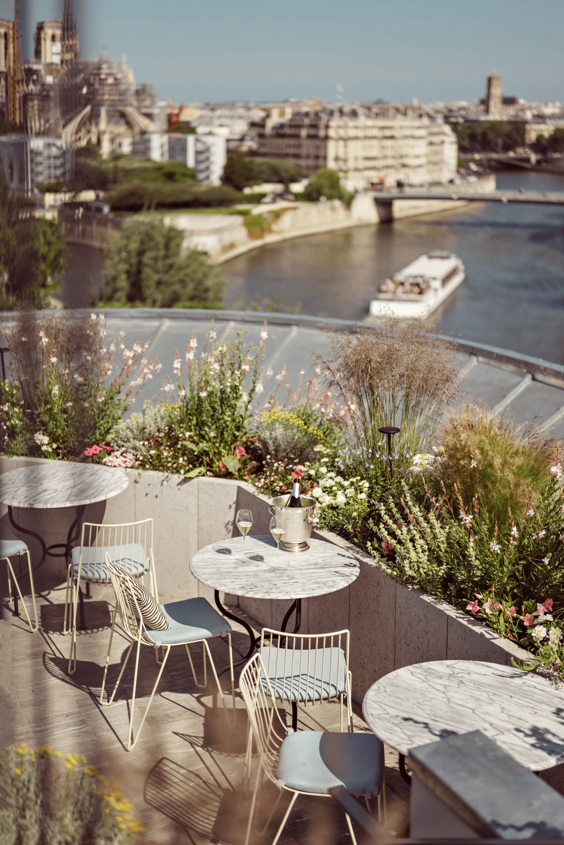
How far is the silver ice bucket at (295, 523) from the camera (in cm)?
367.0
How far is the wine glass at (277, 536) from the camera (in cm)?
361.5
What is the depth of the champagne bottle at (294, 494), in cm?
369.1
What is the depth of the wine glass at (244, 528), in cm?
364.6
